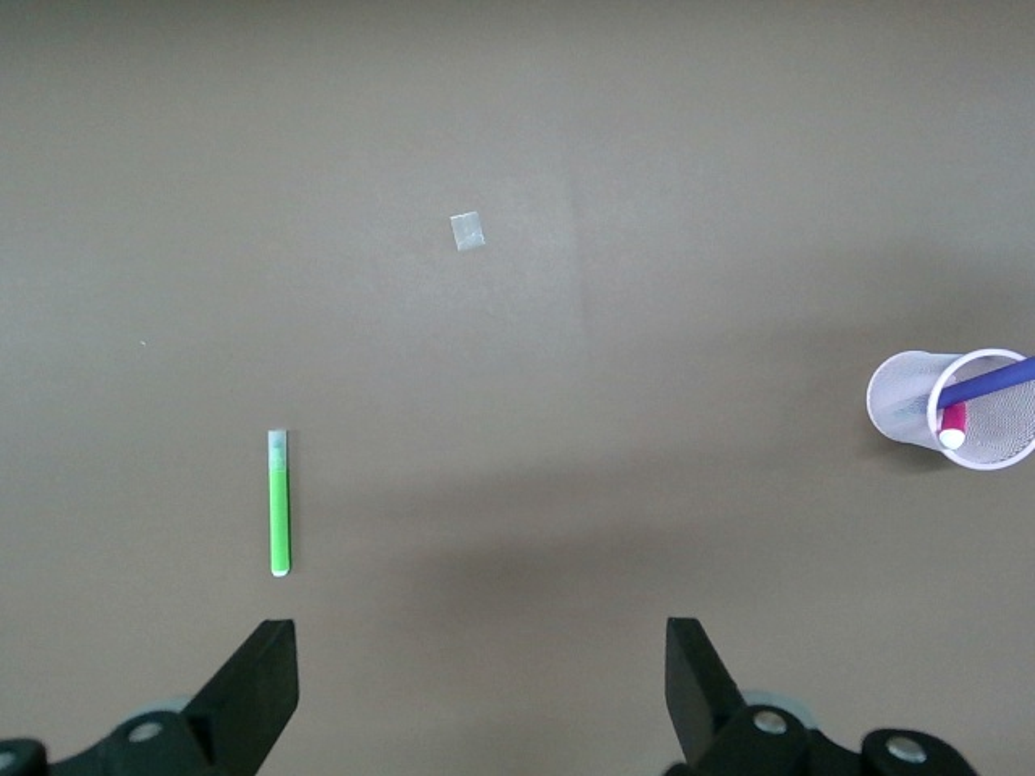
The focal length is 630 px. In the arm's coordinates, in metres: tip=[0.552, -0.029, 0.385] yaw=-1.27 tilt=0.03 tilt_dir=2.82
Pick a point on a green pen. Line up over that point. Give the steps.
Green pen: at (278, 437)
Where the gripper would land: (519, 415)
Gap right in the picture ≈ -0.214 m
Gap up in the picture ≈ -0.015 m
Picture right, in the arm's axes = (cos(yaw), sin(yaw)) = (cos(-1.27), sin(-1.27)) = (0.296, -0.955)
Picture up, in the arm's axes = (-sin(yaw), cos(yaw)) = (0.955, 0.296)
Move = gap right * picture right + gap up * picture up = -0.214 * (0.296, -0.955) + (-0.015) * (0.955, 0.296) = (-0.078, 0.200) m
Target = tip + move = (0.552, -0.029) + (-0.078, 0.200) = (0.474, 0.171) m
Distance to move = sqrt((-0.078)^2 + 0.200^2) = 0.215 m
Already lined up (within 0.02 m)? 0.215 >= 0.02, so no
